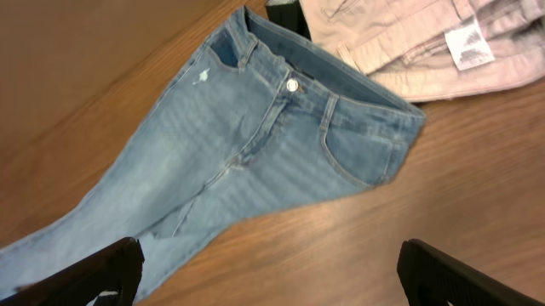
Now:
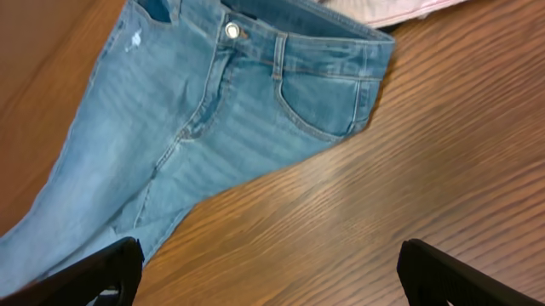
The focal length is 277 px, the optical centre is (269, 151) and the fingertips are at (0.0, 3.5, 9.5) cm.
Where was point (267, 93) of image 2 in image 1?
[313, 139]
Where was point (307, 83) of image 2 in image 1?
[349, 137]
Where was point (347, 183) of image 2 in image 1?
[371, 225]
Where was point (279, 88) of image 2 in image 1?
[324, 137]
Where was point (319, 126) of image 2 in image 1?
[354, 173]
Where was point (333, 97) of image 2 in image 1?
[369, 152]
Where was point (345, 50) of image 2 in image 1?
[384, 117]
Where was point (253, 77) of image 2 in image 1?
[303, 124]
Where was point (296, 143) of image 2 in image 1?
[332, 184]
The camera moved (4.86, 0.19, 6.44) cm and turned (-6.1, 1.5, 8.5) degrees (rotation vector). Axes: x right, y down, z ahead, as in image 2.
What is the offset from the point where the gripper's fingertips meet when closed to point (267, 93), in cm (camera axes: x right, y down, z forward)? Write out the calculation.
Match in image 1: (313, 139)
Lens distortion: small
Corrected for the turn = (313, 139) rotated by (6.1, -1.5, -8.5) degrees = (302, 103)
Parallax in x = 302 - 267 = 35 px
Pixels from centre = 302 - 269 = 33 px
Depth = (focal length * move right - pixels from centre * move ahead) / parallax = (277 * 4.86 - 33 * 6.44) / 35 = (1346.22 - 212.52) / 35 = 1133.7 / 35 = 32.4 cm
Right of the camera = (x - centre x) * depth / focal length = (267 - 269) * 32.4 / 277 = -0.2 cm
Down from the camera = (y - centre y) * depth / focal length = (93 - 151) * 32.4 / 277 = -6.8 cm
From the fingertips = (right, down, depth) - fingertips = (-0.2, -6.8, 32.4) - (0.0, 3.5, 9.5) = (-0.2, -10.3, 22.9) cm
If I closed now, would that point be between the fingertips? no
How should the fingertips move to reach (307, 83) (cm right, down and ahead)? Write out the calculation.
Match in image 1: (349, 137)
Lens distortion: small
Corrected for the turn = (349, 137) rotated by (6.1, -1.5, -8.5) degrees = (337, 96)
Parallax in x = 337 - 307 = 30 px
Pixels from centre = 337 - 269 = 68 px
Depth = (focal length * move right - pixels from centre * move ahead) / parallax = (277 * 4.86 - 68 * 6.44) / 30 = (1346.22 - 437.92) / 30 = 908.3 / 30 = 30.3 cm
Right of the camera = (x - centre x) * depth / focal length = (307 - 269) * 30.3 / 277 = 4.2 cm
Down from the camera = (y - centre y) * depth / focal length = (83 - 151) * 30.3 / 277 = -7.4 cm
From the fingertips = (right, down, depth) - fingertips = (4.2, -7.4, 30.3) - (0.0, 3.5, 9.5) = (4.2, -10.9, 20.8) cm
If I closed now, would that point be between the fingertips? no
